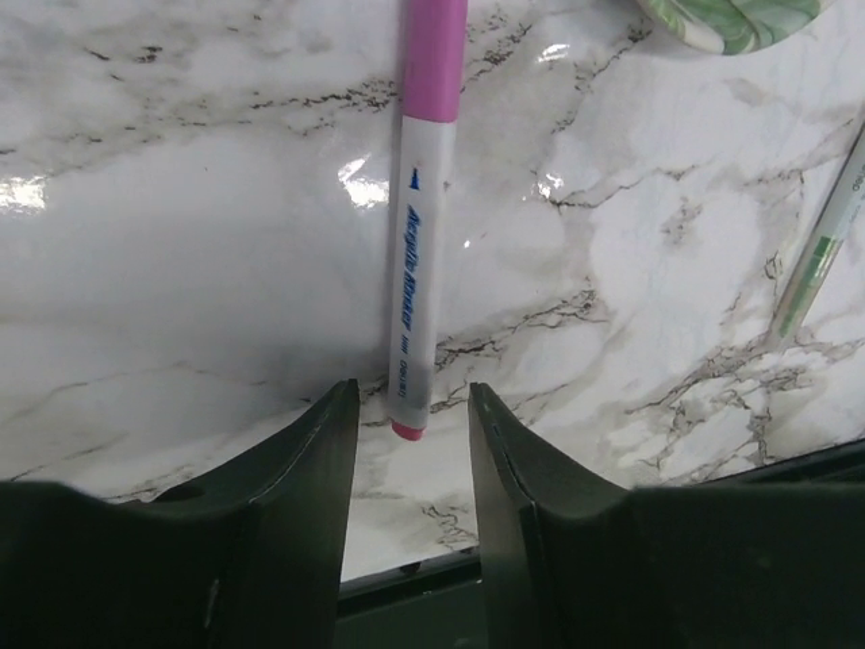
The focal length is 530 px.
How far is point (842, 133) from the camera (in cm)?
18.3
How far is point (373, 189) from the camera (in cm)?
12.8
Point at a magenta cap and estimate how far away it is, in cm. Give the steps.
Position in the image: (437, 20)
Endpoints: (406, 58), (463, 62)
Apparent size = √((463 − 406)² + (62 − 58)²) = 57 px
Actual size ≈ 1.2 cm
Distance = focal length × actual size ÷ apparent size = 530 × 1.2 ÷ 57 = 11.2 cm
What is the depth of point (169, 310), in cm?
12.3
